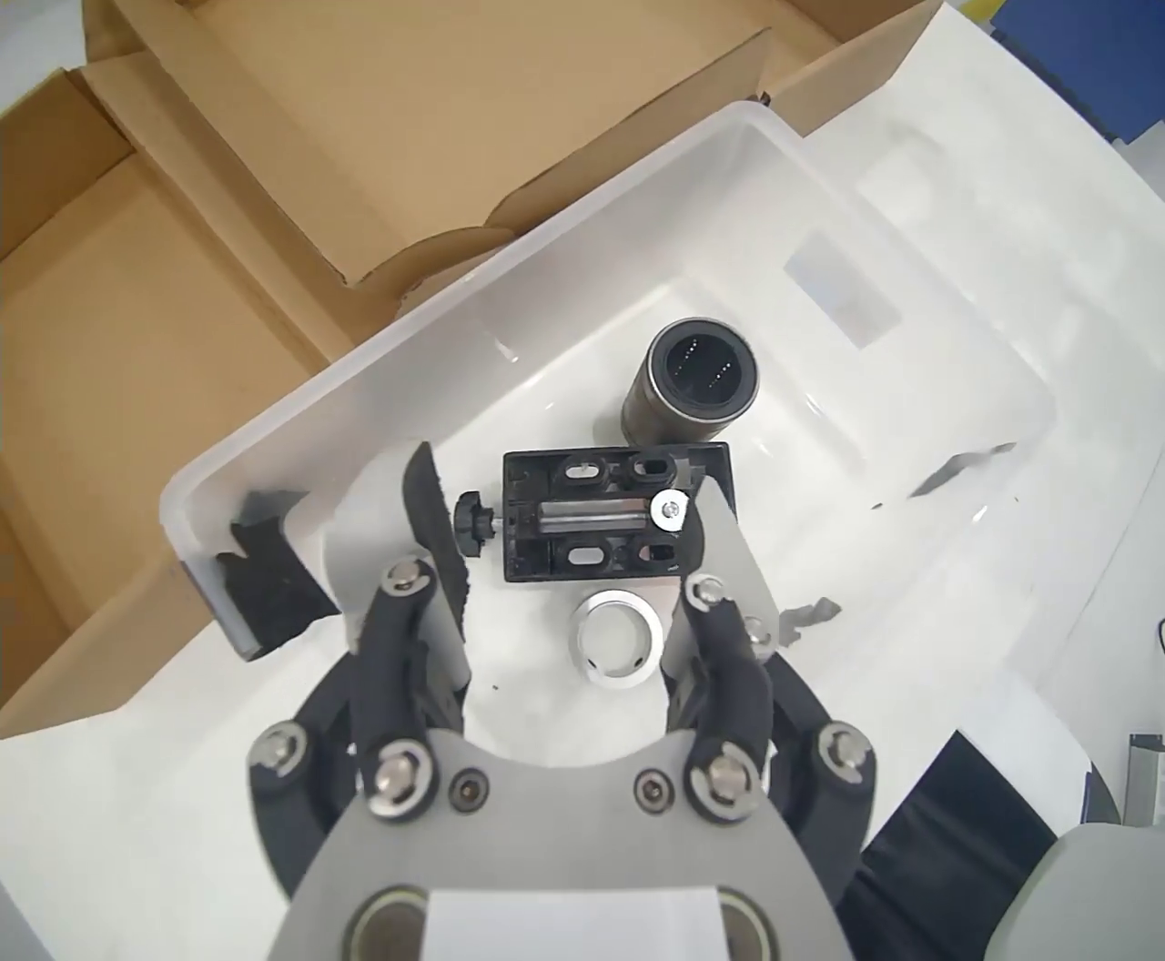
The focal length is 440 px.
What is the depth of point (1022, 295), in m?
0.289
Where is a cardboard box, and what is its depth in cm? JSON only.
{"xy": [224, 201], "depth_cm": 20.1}
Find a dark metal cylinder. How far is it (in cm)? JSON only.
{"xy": [697, 379], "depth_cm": 19.8}
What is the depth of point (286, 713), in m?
0.219
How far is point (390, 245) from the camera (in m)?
0.194
